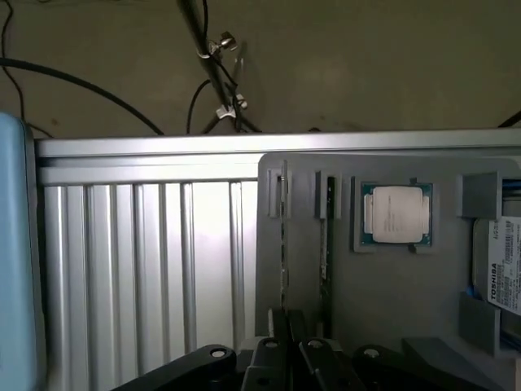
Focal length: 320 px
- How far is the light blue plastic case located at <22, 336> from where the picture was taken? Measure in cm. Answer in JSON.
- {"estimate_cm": 22.3}
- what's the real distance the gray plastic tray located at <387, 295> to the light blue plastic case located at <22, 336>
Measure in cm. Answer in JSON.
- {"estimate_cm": 26.9}
